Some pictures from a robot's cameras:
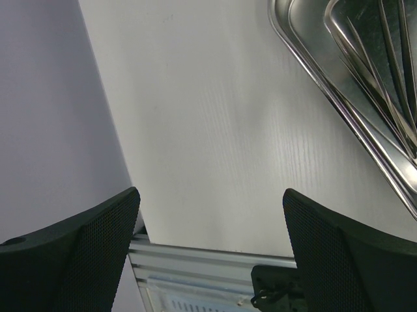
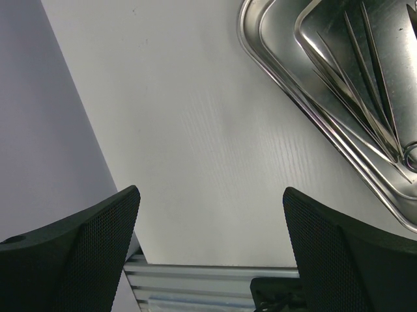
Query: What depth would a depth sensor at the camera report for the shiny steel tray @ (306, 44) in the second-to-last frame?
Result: about 224 millimeters
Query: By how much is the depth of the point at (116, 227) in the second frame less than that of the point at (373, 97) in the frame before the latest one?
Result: 98 millimeters
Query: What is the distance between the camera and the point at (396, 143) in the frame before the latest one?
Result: about 219 millimeters
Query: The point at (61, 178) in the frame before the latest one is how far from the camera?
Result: about 320 millimeters
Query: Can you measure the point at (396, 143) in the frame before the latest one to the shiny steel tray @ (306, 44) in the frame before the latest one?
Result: about 117 millimeters
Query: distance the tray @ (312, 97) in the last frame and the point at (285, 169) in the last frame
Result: about 76 millimeters
